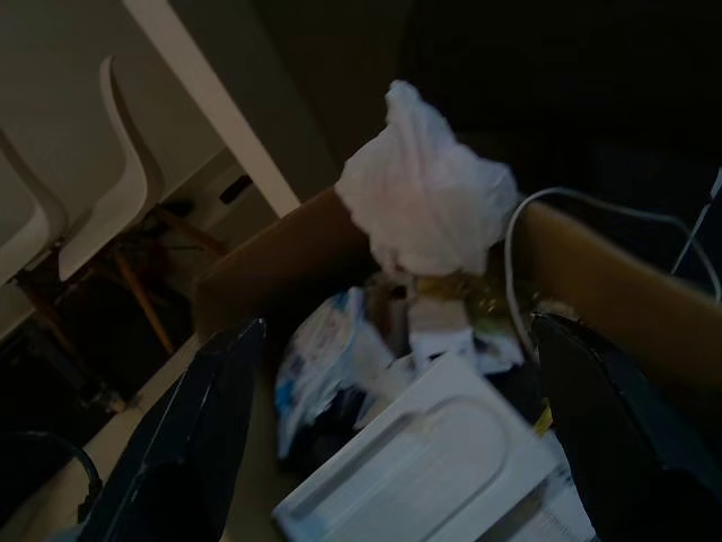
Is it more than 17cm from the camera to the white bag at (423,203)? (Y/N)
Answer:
Y
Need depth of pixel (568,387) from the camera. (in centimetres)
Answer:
about 9.1cm
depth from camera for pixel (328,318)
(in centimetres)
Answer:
about 42.4cm
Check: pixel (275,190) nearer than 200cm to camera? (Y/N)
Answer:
Y
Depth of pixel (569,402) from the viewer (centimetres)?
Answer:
about 9.0cm
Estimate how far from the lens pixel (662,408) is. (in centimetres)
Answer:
about 7.1cm
